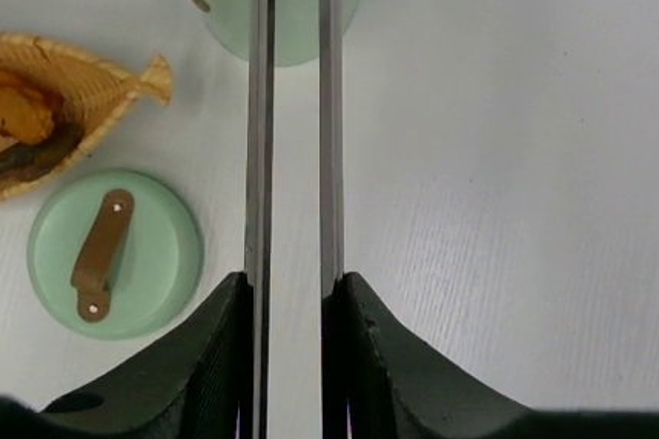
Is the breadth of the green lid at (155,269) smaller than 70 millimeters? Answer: No
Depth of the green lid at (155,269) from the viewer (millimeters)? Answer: 368 millimeters
